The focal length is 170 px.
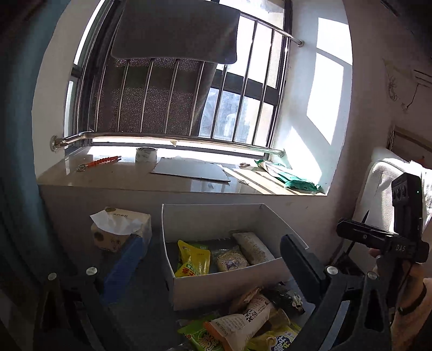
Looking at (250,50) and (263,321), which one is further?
(250,50)

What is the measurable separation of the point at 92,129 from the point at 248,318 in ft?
3.187

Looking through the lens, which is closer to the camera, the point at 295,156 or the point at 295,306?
the point at 295,306

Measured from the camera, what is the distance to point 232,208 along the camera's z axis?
0.441 metres

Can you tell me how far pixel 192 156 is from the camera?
2.824 feet

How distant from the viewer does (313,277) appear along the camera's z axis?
63 millimetres

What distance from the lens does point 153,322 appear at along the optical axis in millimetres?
208

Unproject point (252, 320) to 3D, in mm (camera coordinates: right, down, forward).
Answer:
(62, 209, 194)

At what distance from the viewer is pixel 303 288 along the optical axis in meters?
0.069

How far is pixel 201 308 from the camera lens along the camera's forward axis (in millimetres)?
260

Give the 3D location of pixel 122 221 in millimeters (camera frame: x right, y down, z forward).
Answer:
(-207, 79, 334)

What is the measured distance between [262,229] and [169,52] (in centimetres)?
85.3

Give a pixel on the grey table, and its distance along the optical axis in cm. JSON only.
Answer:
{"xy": [140, 318], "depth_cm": 20.7}

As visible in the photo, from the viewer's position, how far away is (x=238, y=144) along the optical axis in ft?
3.007

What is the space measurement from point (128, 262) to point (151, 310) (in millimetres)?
246

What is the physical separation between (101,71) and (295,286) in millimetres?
1158

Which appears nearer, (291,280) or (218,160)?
(291,280)

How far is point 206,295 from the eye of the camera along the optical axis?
0.806 ft
